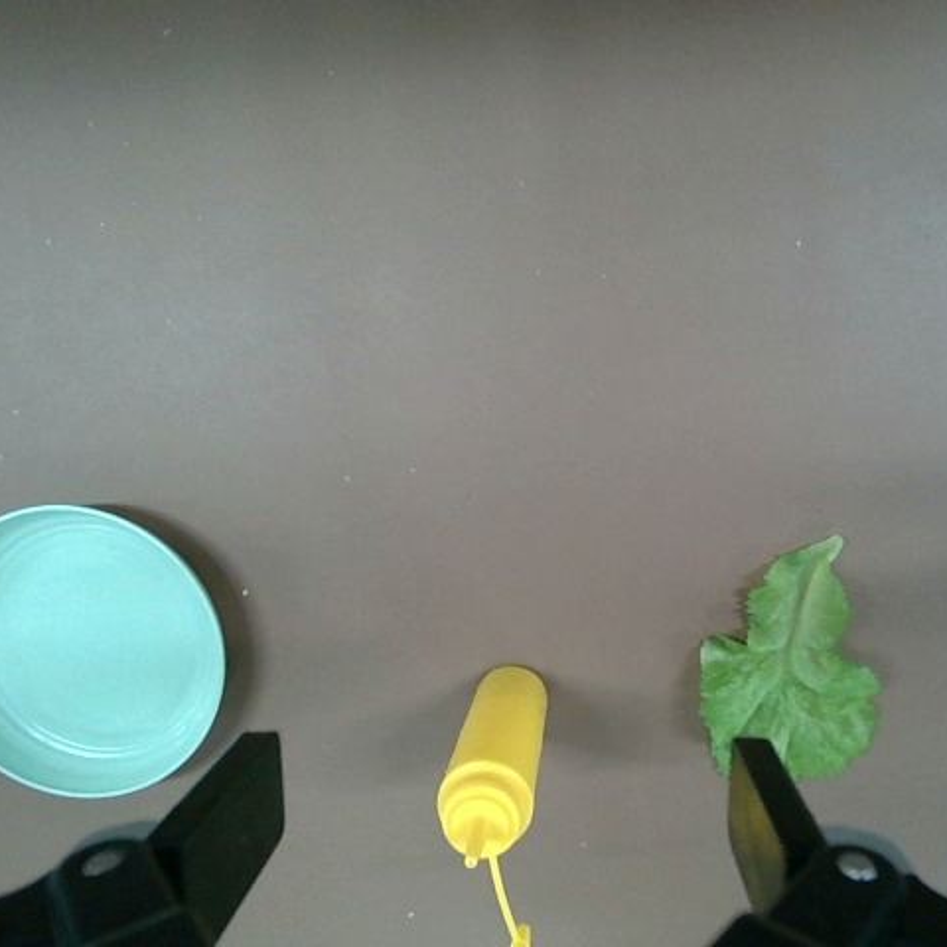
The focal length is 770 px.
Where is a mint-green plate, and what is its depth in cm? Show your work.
Position in the image: (73, 636)
Opposite edges: (75, 508), (75, 796)
Size in pixels = 796 - 508 = 288 px
Physical size ≈ 19.7 cm
Distance = focal length * physical size / size in pixels = 770 * 19.7 / 288 = 52.7 cm
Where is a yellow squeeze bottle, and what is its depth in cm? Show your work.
Position in the image: (486, 800)
Opposite edges: (438, 801), (532, 807)
Size in pixels = sqrt((532 - 438)^2 + (807 - 801)^2) = 94 px
Physical size ≈ 4.6 cm
Distance = focal length * physical size / size in pixels = 770 * 4.6 / 94 = 37.7 cm
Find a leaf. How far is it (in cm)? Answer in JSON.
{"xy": [780, 685], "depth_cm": 48.6}
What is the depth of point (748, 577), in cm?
49.1
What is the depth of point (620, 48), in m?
0.45
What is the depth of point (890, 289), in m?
0.46
